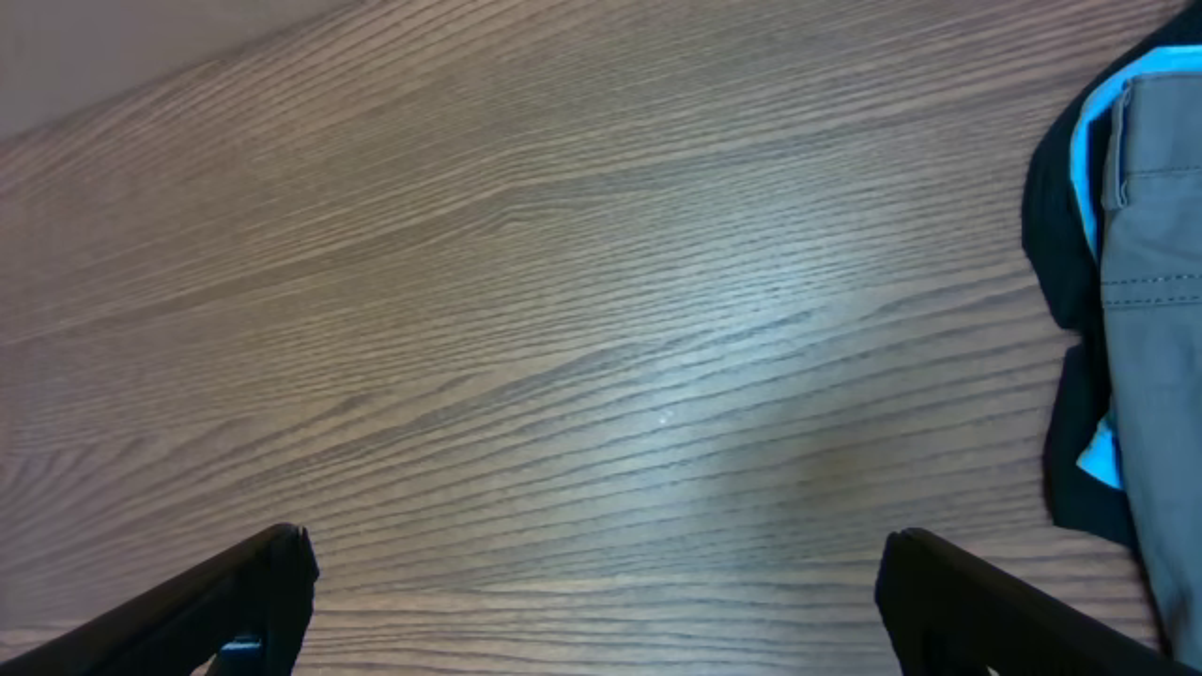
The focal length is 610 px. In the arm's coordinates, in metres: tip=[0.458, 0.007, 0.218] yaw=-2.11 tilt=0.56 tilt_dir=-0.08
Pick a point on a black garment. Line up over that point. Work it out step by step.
Black garment: at (1052, 207)
Where the gripper would land: (714, 432)
Gap right in the image ≈ 0.150 m
Gap up in the image ≈ 0.104 m
Image right, in the arm's axes = (cos(yaw), sin(yaw)) = (cos(-2.11), sin(-2.11)) = (-0.513, -0.858)
Image up, in the arm's axes = (-sin(yaw), cos(yaw)) = (0.858, -0.513)
Move = gap right × image right + gap up × image up = 0.150 × (-0.513, -0.858) + 0.104 × (0.858, -0.513) = (0.012, -0.182) m
Target = tip + move = (0.458, 0.007) + (0.012, -0.182) = (0.470, -0.175) m
Distance to move = √(0.012² + (-0.182)²) = 0.182 m
Lined up to begin with (within 0.02 m)? 0.182 ≥ 0.02, so no
